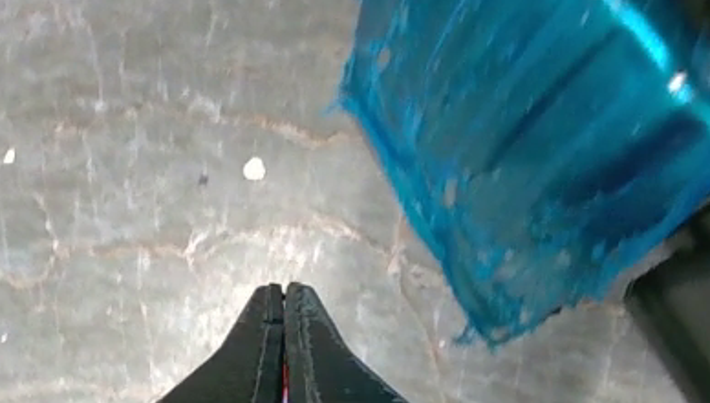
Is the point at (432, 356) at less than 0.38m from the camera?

Yes

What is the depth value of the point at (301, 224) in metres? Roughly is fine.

0.25

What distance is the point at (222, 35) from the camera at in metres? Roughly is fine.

0.27

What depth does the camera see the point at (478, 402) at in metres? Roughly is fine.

0.23

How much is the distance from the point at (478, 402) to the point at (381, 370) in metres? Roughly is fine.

0.03

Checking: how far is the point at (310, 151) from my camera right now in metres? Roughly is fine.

0.26

